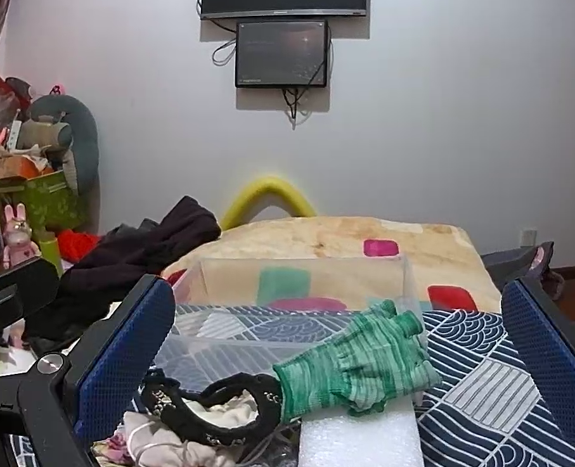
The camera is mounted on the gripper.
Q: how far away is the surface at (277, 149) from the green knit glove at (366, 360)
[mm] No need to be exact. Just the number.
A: 1506
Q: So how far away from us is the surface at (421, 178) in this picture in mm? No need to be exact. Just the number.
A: 1654
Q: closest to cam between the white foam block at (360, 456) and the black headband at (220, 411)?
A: white foam block
